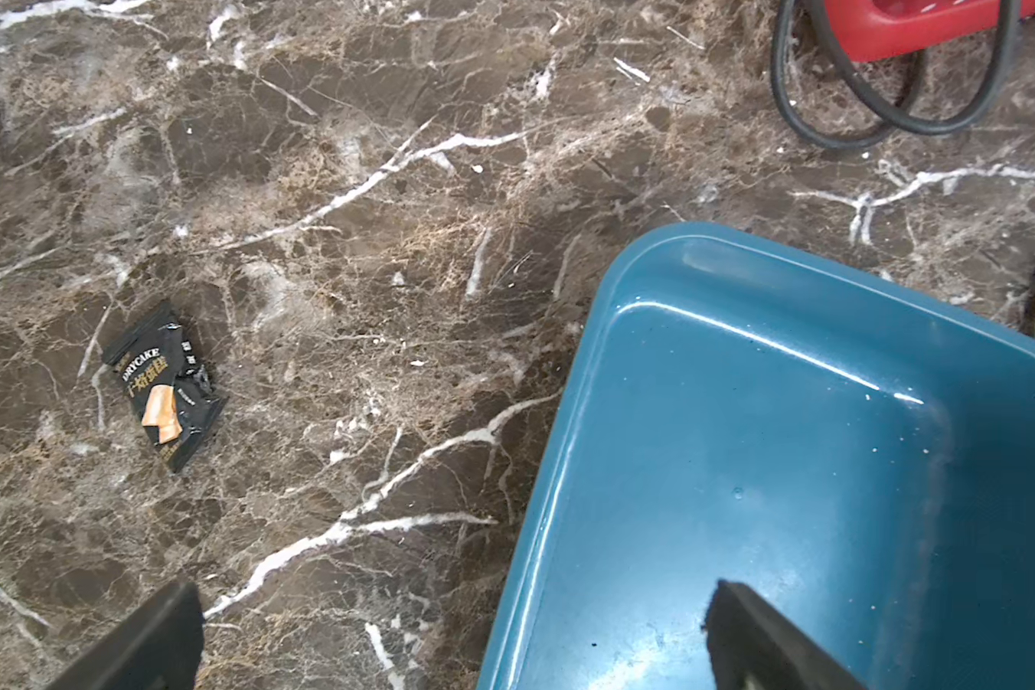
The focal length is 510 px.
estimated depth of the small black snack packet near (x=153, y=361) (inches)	11.3
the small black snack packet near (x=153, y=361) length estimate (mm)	76
